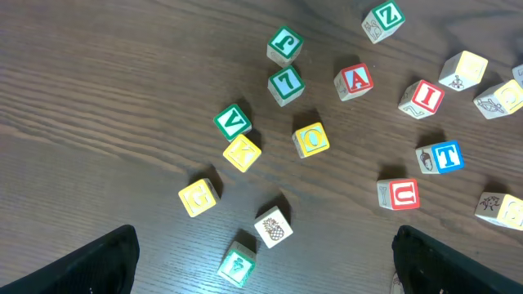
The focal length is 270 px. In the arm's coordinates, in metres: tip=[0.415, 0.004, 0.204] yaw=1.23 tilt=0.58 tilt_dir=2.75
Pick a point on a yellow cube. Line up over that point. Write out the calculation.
Yellow cube: pixel (242, 152)
Where the gripper would land: (255, 199)
Gap right in the image ≈ -0.014 m
Gap up in the image ≈ 0.051 m
Image right, in the arm's axes = (cos(yaw), sin(yaw)) = (cos(1.23), sin(1.23)) = (0.334, 0.942)
Image up, in the arm's axes = (-sin(yaw), cos(yaw)) = (-0.942, 0.334)
Move = gap right · image right + gap up · image up = -0.014 · (0.334, 0.942) + 0.051 · (-0.942, 0.334) = (-0.053, 0.004) m
Goal = tip + move = (0.415, 0.004) + (-0.053, 0.004) = (0.362, 0.008) m
Distance to move = √((-0.053)² + 0.004²) = 0.053 m
Already lined up (within 0.02 m)? 0.053 ≥ 0.02, so no
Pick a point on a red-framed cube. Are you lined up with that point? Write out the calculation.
Red-framed cube: pixel (353, 80)
Where the gripper would land: (255, 199)
Gap right in the image ≈ 0.105 m
Gap up in the image ≈ 0.132 m
Image right, in the arm's axes = (cos(yaw), sin(yaw)) = (cos(1.23), sin(1.23)) = (0.334, 0.942)
Image up, in the arm's axes = (-sin(yaw), cos(yaw)) = (-0.942, 0.334)
Move = gap right · image right + gap up · image up = 0.105 · (0.334, 0.942) + 0.132 · (-0.942, 0.334) = (-0.089, 0.143) m
Goal = tip + move = (0.415, 0.004) + (-0.089, 0.143) = (0.326, 0.147) m
Distance to move = √((-0.089)² + 0.143²) = 0.168 m
Lined up (within 0.02 m)? 0.168 ≥ 0.02, so no
